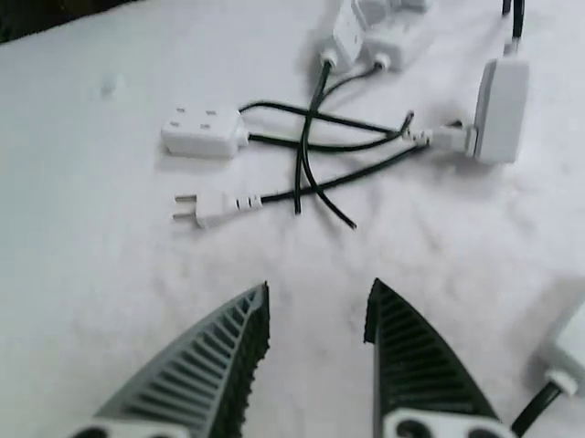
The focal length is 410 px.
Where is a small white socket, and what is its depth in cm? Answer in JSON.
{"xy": [202, 133], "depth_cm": 25.9}
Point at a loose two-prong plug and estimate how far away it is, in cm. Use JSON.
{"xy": [196, 210], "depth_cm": 23.7}
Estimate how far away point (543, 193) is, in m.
0.213
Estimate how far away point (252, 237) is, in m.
0.235
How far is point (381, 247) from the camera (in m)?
0.216
